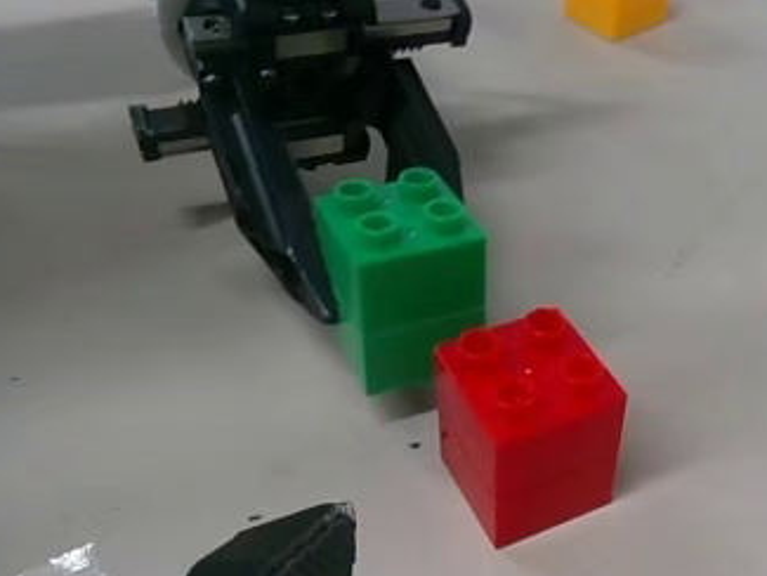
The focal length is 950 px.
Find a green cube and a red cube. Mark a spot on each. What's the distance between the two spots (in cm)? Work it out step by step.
Green cube: at (407, 253), depth ≈ 20.6 cm
Red cube: at (527, 397), depth ≈ 19.1 cm
Difference in the image plane ≈ 4.1 cm
Depth difference = 20.6 - 19.1 = 1.5 cm
Distance = sqrt(difference in the image plane^2 + depth difference^2) = sqrt(4.1^2 + 1.5^2) = 4.4 cm
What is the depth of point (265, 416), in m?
0.238
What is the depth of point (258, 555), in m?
0.081
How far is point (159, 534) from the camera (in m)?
0.214
